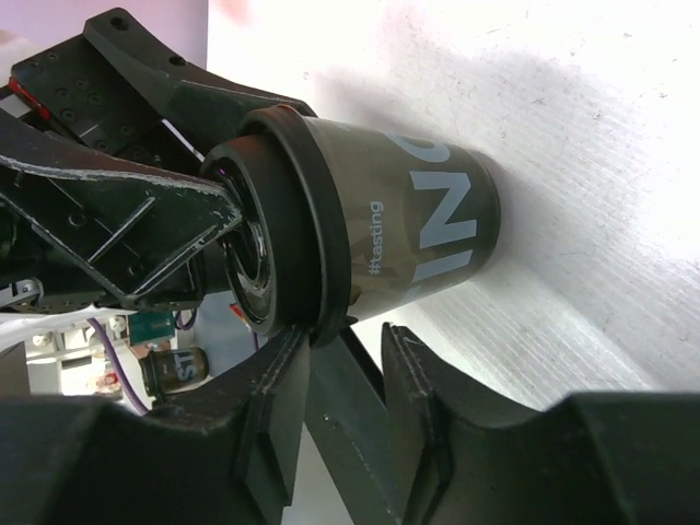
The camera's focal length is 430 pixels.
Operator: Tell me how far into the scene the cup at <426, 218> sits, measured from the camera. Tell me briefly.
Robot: Roughly 5.9 inches.
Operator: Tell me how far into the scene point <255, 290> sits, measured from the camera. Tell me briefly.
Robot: Roughly 6.2 inches.
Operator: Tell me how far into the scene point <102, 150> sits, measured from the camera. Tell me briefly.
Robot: Roughly 7.7 inches.
